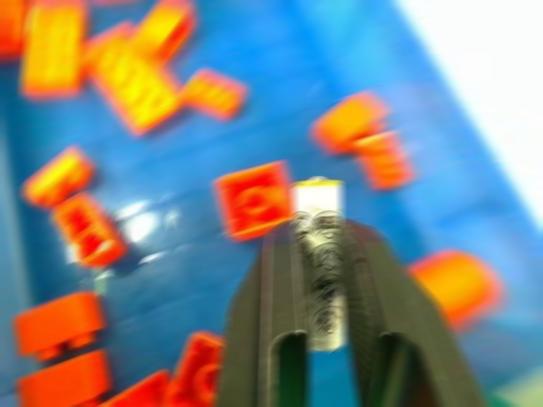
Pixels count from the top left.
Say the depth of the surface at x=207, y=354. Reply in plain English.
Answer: I'd say 0.148 meters.
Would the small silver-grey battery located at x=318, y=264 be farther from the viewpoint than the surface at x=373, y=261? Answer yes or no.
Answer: Yes.
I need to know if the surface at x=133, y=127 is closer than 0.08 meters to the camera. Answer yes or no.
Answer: No.
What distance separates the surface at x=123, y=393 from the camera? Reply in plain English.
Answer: That's 0.143 meters.
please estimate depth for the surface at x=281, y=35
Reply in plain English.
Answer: I'd estimate 0.222 meters.
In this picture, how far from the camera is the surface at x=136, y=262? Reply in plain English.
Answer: About 0.173 meters.
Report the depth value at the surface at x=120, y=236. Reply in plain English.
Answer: 0.177 meters or so.
